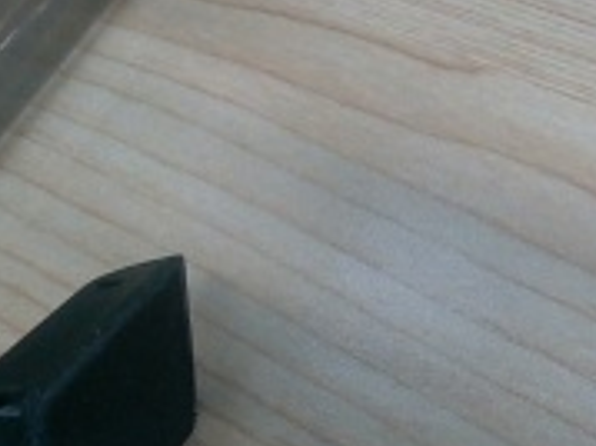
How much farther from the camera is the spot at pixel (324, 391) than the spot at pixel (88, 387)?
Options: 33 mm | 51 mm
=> 33 mm
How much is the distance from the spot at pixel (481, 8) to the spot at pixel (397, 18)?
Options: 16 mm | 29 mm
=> 16 mm
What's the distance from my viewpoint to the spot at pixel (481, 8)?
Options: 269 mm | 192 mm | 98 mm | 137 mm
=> 137 mm
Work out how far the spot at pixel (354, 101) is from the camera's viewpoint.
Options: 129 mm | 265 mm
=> 129 mm
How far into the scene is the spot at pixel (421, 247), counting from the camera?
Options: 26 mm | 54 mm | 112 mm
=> 112 mm
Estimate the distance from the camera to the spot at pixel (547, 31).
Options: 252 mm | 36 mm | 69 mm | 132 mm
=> 132 mm
